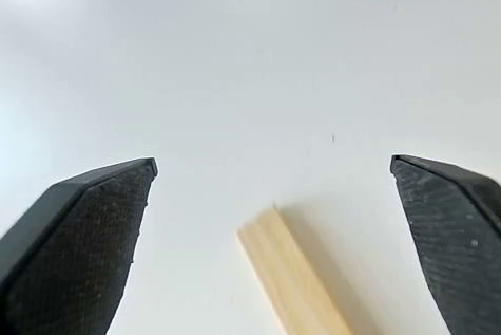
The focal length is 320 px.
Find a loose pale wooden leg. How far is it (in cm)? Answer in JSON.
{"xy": [300, 294], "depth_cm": 19.0}
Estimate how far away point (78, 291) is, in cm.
6.3
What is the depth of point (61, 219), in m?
0.061
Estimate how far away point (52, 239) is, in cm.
5.8
